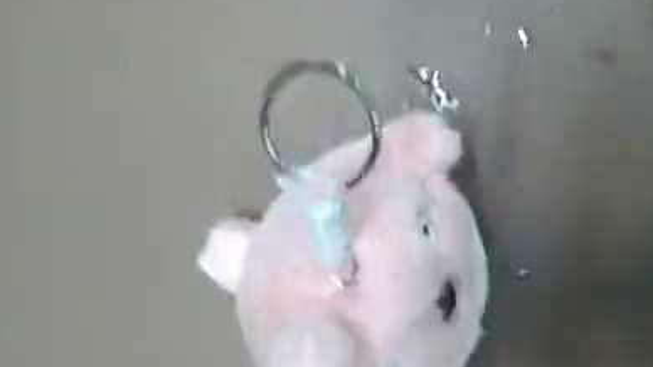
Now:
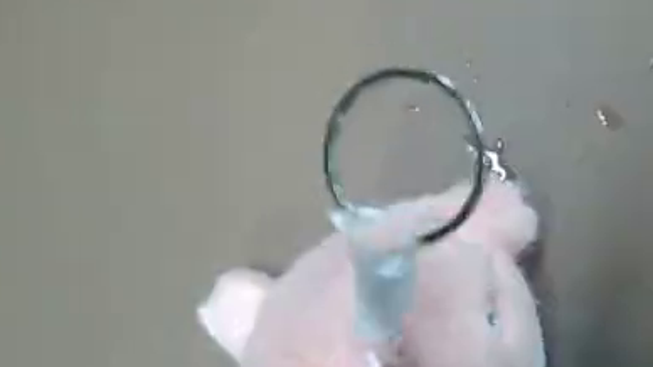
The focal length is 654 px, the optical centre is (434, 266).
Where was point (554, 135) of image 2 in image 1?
[480, 58]
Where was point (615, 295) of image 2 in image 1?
[543, 193]
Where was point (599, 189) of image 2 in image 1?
[523, 102]
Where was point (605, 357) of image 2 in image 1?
[539, 246]
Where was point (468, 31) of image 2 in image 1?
out of view
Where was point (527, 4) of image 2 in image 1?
out of view
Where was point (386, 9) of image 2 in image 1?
out of view
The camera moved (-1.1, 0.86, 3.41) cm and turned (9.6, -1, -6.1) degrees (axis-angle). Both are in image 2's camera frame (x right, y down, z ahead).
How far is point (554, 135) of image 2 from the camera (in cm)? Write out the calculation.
Same point in image 1: (480, 58)
Lens distortion: small
Without the rotation = (480, 58) rotated by (-9.6, 1, 6.1) degrees = (505, 180)
Parallax in x = 505 - 554 = -49 px
Pixels from centre = 505 - 434 = 71 px
Depth = (focal length × move right - pixels from centre × move ahead) / parallax = (654 × (-1.1) - 71 × 3.41) / (-49) = (-719.4 - 242.11) / (-49) = -961.51 / (-49) = 19.6 cm
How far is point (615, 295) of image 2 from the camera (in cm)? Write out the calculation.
Same point in image 1: (543, 193)
Lens distortion: small
Without the rotation = (543, 193) rotated by (-9.6, 1, 6.1) degrees = (556, 315)
Parallax in x = 556 - 615 = -59 px
Pixels from centre = 556 - 434 = 122 px
Depth = (focal length × move right - pixels from centre × move ahead) / parallax = (654 × (-1.1) - 122 × 3.41) / (-59) = (-719.4 - 416.02) / (-59) = -1135.42 / (-59) = 19.2 cm
